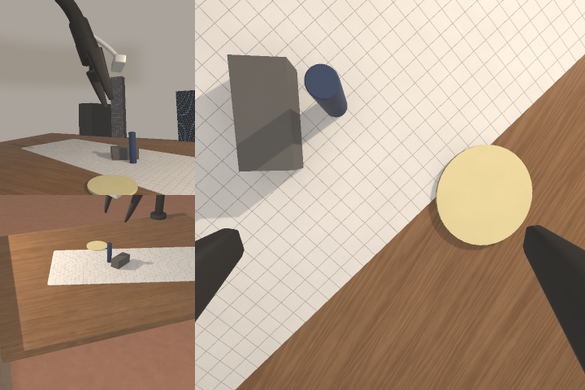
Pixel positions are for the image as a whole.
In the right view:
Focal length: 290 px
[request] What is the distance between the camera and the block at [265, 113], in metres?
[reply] 0.212 m
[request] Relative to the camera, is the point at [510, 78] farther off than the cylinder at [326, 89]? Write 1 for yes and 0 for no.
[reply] 1
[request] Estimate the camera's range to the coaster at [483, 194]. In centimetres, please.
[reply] 26.8 cm
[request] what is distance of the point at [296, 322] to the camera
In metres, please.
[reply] 0.273 m
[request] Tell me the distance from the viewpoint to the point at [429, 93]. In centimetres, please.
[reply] 25.4 cm
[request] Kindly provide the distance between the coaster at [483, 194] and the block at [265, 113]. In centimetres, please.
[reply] 19.3 cm
